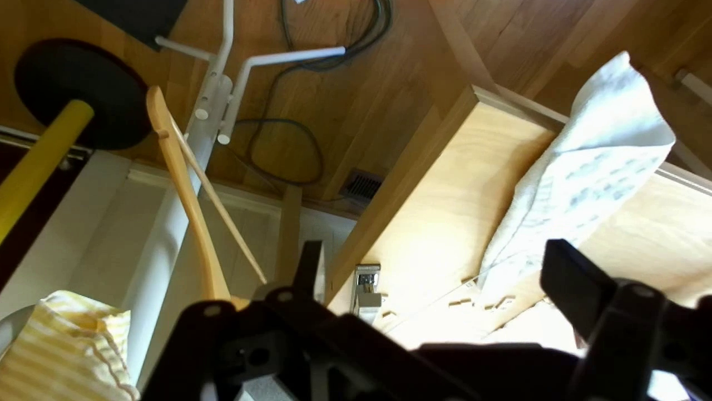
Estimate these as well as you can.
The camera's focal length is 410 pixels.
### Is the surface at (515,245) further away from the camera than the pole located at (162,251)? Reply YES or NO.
YES

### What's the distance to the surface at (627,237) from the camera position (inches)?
22.3 in

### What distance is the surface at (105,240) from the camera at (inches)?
43.6 in

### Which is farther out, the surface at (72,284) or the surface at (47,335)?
the surface at (72,284)

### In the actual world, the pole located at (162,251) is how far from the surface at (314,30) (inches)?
31.5 in

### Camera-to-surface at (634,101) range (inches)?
17.1 in

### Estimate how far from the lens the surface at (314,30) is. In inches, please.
42.0 in

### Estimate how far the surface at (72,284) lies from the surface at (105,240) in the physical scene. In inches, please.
5.8 in

